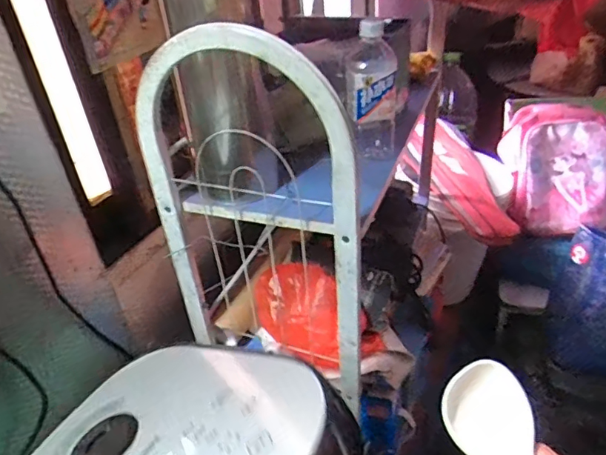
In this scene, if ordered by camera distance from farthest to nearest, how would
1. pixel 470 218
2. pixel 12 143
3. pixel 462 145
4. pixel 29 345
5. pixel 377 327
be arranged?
pixel 462 145 → pixel 470 218 → pixel 377 327 → pixel 29 345 → pixel 12 143

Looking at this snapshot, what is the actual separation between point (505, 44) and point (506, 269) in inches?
48.44

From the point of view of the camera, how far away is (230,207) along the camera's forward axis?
697mm

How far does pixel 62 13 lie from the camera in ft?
2.154

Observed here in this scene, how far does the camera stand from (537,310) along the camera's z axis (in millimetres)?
1504

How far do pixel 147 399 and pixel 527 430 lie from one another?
33.2cm

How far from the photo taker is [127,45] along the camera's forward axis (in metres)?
0.742

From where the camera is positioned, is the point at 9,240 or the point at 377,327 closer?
the point at 9,240

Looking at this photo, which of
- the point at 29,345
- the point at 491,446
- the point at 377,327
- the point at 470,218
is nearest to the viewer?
the point at 491,446

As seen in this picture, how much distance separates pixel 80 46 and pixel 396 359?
27.78 inches

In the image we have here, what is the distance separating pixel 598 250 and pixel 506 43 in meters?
1.362

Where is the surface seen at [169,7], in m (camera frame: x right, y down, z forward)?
(-0.156, -0.256, 0.590)

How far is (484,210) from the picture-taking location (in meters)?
1.230

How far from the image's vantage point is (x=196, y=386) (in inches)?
18.10

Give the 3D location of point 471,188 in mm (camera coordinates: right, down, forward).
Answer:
(445, -103, 1336)

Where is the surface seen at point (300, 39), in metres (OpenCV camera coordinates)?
(-0.004, -0.292, 0.787)

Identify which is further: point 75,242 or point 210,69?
point 75,242

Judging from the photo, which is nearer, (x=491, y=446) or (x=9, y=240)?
(x=491, y=446)

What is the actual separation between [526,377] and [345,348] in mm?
984

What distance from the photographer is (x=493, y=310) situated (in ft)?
4.949

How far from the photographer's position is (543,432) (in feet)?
4.770

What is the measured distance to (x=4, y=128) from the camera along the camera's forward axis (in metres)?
0.600

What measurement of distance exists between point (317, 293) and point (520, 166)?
1067mm
